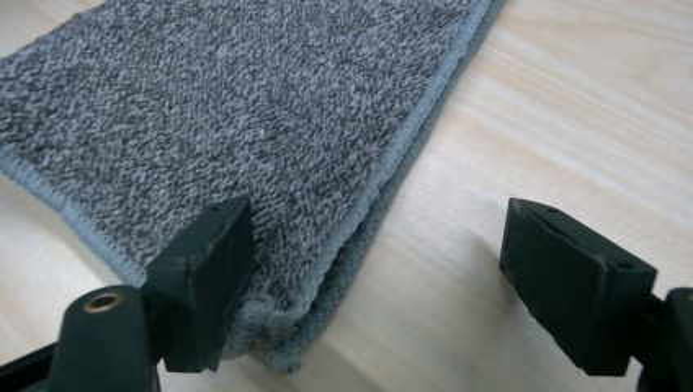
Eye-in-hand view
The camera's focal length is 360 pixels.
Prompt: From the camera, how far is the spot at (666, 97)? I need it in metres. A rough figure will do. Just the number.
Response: 0.13

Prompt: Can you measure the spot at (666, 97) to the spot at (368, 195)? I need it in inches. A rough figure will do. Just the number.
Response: 5

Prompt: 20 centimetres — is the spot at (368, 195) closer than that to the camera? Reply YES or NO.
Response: YES

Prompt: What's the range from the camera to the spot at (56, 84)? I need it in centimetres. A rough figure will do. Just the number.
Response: 13

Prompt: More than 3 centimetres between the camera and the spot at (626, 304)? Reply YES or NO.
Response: YES

